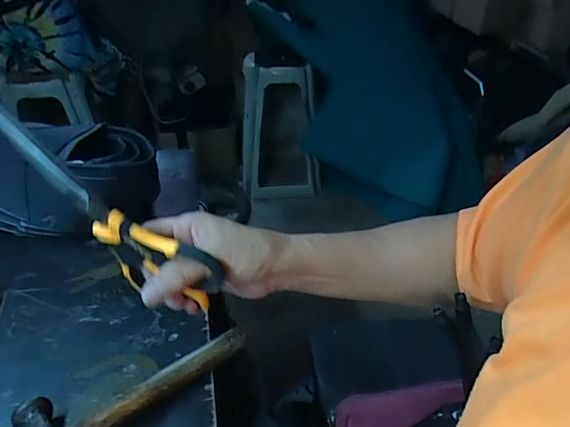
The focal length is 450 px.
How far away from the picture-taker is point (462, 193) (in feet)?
6.531

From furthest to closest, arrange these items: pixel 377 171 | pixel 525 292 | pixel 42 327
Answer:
pixel 377 171 → pixel 42 327 → pixel 525 292

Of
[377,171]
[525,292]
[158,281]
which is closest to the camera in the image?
[525,292]

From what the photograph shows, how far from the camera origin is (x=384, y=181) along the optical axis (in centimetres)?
190.7

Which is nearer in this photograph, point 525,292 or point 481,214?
point 525,292

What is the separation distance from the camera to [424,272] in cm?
38.7

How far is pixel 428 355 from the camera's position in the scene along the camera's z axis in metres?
0.673

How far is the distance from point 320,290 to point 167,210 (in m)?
0.296

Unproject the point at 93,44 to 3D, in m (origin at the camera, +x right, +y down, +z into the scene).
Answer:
(-0.703, -0.619, 1.654)

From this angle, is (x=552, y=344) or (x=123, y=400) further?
(x=123, y=400)

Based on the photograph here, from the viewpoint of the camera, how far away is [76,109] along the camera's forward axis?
1.660 m

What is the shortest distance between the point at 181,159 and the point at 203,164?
1.149 meters

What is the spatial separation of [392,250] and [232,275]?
142mm

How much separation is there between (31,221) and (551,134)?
1.168m

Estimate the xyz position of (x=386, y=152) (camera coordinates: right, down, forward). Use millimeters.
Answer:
(423, -251, 1840)

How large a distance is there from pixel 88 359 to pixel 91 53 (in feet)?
5.006

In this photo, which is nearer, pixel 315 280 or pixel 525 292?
pixel 525 292

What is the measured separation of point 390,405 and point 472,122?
146.7 centimetres

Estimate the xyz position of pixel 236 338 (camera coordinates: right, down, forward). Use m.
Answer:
(-0.045, 0.117, 0.418)

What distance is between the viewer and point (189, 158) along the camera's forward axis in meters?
0.754

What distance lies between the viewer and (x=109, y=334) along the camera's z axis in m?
0.442

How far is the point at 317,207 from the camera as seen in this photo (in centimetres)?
189.1

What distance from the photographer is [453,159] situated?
1.894 meters
